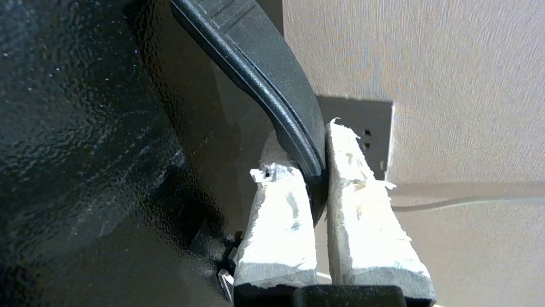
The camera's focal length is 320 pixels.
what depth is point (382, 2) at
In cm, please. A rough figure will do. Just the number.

25

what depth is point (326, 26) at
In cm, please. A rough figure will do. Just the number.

28

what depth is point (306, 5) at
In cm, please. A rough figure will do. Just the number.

27

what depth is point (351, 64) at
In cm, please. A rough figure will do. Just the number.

29

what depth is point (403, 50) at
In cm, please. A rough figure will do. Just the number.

26

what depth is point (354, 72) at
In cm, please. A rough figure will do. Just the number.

29

